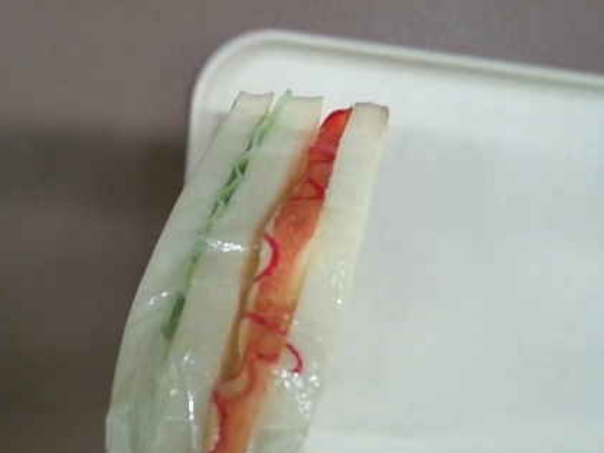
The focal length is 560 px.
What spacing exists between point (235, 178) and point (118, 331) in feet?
0.505

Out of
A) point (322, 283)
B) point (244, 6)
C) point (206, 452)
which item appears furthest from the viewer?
point (244, 6)

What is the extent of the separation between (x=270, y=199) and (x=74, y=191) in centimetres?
14.8

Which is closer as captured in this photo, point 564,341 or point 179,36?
point 179,36

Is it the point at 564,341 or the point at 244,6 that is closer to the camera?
the point at 244,6

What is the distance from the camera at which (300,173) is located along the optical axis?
0.489 feet

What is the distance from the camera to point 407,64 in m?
0.249

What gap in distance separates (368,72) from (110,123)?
11.7 cm

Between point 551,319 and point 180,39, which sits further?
point 551,319

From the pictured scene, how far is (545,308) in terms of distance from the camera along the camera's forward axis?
27.5 centimetres

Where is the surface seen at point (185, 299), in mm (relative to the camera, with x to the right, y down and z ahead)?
(-27, 17, 127)

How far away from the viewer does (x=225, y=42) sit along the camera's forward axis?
0.244m

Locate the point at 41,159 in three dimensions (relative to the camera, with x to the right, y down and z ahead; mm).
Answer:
(-118, -30, 251)

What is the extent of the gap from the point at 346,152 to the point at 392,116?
10.9cm

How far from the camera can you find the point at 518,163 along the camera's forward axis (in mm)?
260

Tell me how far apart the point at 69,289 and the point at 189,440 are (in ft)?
0.588

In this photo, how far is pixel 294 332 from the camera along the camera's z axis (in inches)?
4.84

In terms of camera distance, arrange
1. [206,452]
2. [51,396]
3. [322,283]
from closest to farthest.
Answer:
[206,452] → [322,283] → [51,396]

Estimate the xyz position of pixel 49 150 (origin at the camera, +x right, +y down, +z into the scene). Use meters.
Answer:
(-0.114, -0.034, 0.250)

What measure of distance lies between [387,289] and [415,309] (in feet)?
0.059

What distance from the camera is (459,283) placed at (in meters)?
0.271

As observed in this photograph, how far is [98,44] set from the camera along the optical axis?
242 mm

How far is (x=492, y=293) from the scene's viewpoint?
273 mm
